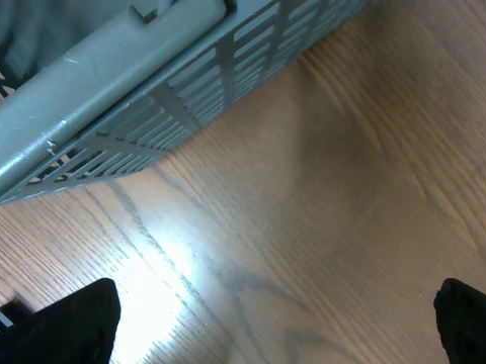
For the fingertips to be even with the grey basket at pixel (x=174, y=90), the arm must advance 8.9 cm.
The lateral correction needed for the grey basket is to the left.
